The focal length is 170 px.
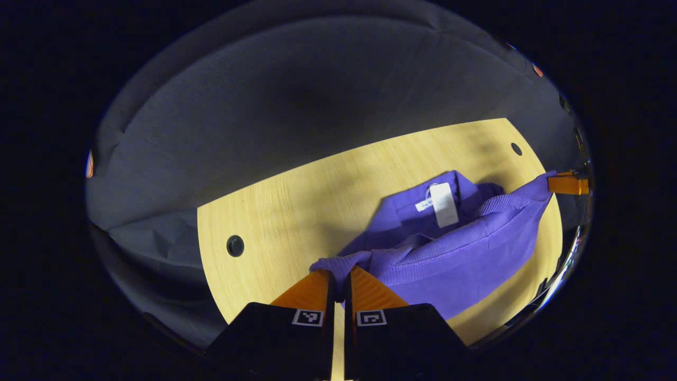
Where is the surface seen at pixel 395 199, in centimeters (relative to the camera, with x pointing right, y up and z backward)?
(11.2, -1.0, -31.0)

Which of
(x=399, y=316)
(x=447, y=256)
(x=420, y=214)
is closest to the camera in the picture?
(x=399, y=316)

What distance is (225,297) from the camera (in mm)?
278

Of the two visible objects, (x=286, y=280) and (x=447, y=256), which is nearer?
(x=447, y=256)

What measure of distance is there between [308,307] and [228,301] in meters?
0.400

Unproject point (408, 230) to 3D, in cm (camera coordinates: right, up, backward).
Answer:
(12.9, -7.4, -28.4)

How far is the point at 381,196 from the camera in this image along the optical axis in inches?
13.14

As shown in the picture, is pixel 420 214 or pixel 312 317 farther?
pixel 420 214

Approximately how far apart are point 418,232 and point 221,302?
50.5 cm

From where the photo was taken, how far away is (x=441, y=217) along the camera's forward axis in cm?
27.9

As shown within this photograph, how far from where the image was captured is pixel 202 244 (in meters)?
0.356

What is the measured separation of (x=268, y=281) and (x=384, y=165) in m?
0.392

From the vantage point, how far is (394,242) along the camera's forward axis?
27.6 cm

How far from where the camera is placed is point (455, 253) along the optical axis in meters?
0.165

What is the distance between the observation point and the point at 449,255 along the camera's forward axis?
0.541 feet

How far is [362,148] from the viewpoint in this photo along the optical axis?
0.413 m

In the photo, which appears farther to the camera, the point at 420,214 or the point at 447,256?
the point at 420,214

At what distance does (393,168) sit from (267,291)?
415 millimetres

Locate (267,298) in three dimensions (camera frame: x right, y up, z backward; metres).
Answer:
(-0.151, -0.252, -0.277)

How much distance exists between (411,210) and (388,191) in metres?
0.066

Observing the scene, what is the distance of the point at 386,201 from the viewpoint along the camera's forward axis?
1.029 feet

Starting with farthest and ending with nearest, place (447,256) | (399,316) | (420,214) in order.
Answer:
(420,214) → (447,256) → (399,316)

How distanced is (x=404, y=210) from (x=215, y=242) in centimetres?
47.8
